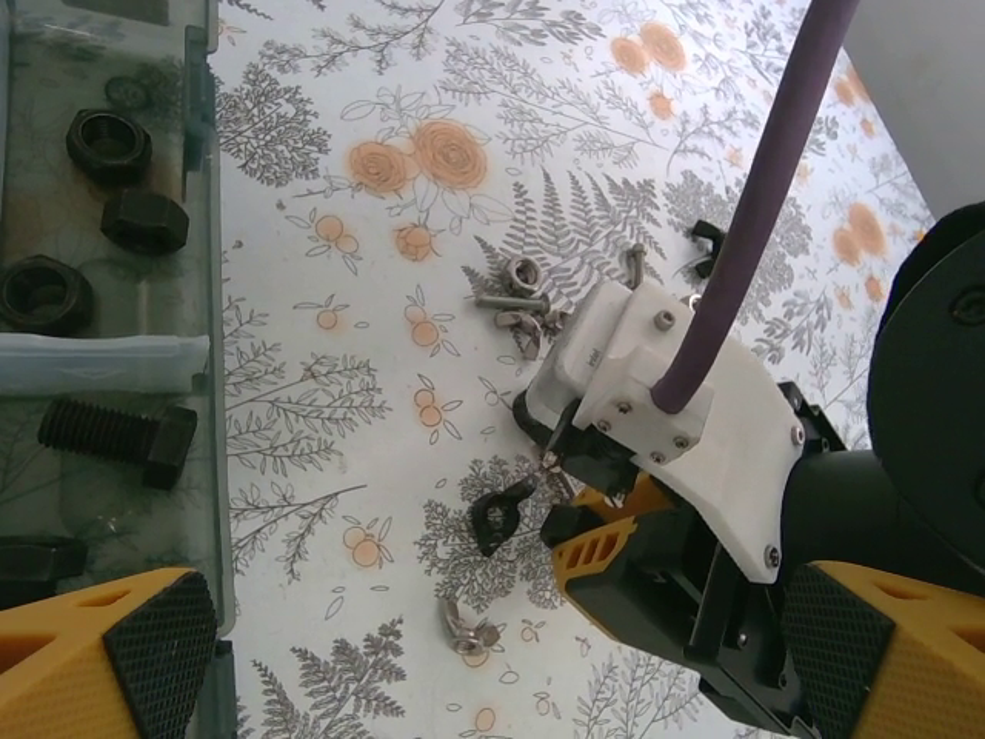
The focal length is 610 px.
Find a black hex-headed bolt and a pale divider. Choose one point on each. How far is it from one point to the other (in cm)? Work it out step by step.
Black hex-headed bolt: at (116, 436), depth ≈ 18.5 cm
Pale divider: at (100, 362), depth ≈ 17.0 cm
Offset in the image plane ≈ 2.3 cm
Depth offset = 18.5 − 17.0 = 1.5 cm
Total distance = √(offset in the image plane² + depth offset²) = √(2.3² + 1.5²) = 2.7 cm
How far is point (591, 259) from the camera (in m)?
0.328
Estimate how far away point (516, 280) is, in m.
0.288
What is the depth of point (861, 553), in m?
0.147
